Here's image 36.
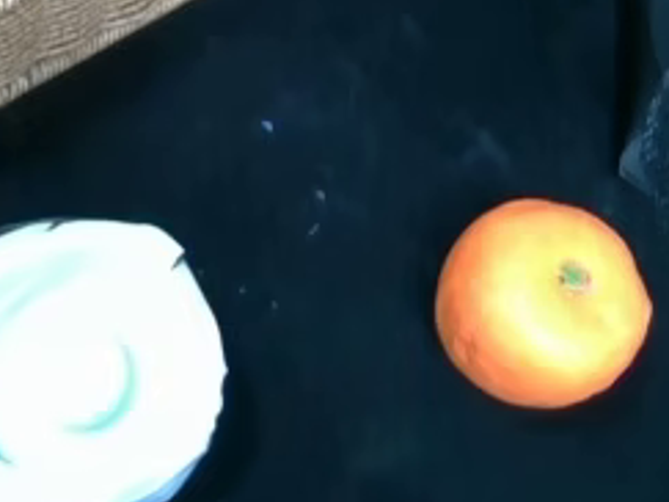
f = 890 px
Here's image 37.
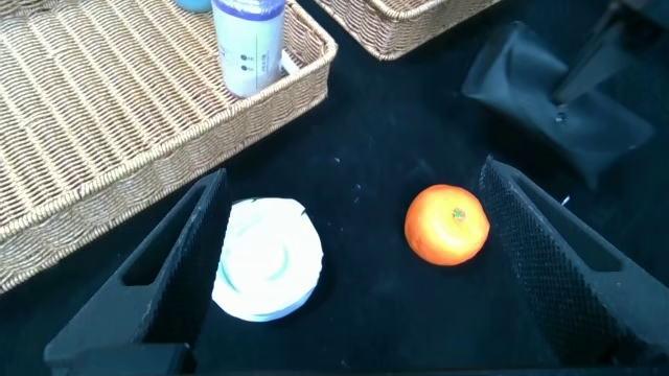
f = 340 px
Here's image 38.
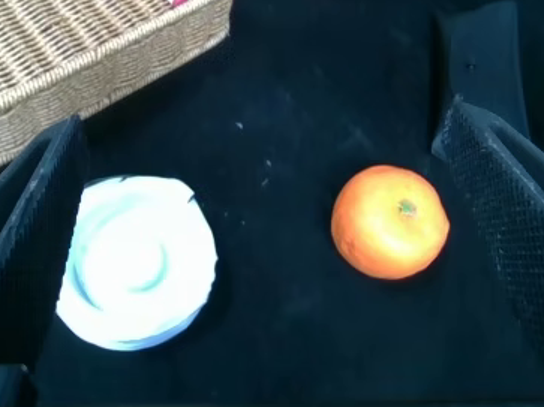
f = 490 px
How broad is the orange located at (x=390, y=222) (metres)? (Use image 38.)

0.073 meters.

